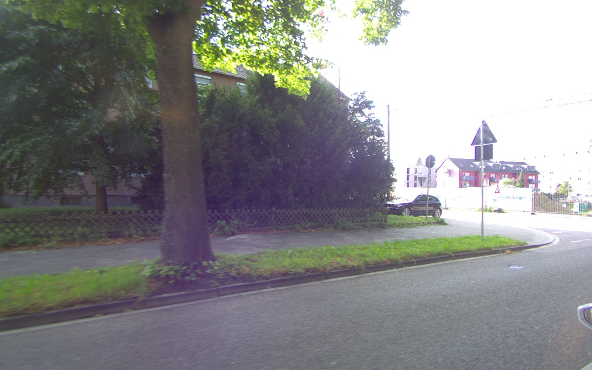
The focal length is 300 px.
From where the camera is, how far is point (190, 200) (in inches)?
187

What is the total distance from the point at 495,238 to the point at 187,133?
9087 mm

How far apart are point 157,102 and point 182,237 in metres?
2.03

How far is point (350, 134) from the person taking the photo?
1276 centimetres

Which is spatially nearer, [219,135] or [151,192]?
[151,192]

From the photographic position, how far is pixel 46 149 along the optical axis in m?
8.08

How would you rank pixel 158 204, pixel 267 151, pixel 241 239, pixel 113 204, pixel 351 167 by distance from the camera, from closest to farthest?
pixel 241 239 → pixel 158 204 → pixel 267 151 → pixel 351 167 → pixel 113 204

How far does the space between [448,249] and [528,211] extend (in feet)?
69.2

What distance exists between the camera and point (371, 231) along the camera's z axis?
33.6 feet

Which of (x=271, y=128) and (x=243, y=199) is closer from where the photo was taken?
(x=243, y=199)

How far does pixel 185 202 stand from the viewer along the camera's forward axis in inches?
185

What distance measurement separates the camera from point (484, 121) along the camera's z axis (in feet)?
30.2

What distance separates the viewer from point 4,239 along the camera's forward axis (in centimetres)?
654

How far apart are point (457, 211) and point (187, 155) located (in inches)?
949

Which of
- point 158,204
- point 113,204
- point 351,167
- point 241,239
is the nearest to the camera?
point 241,239

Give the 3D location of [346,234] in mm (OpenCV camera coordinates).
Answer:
(1491, 1417, 9468)

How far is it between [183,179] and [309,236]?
16.4 ft

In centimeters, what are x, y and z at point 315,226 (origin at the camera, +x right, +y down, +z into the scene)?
(58, 130, 1046)

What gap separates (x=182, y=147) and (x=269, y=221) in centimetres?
556

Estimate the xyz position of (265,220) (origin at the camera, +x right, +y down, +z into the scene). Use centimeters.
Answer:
(-130, 128, 1198)

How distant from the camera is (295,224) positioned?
33.4 ft

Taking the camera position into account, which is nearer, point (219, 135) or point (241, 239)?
point (241, 239)

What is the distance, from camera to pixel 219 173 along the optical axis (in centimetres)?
1027
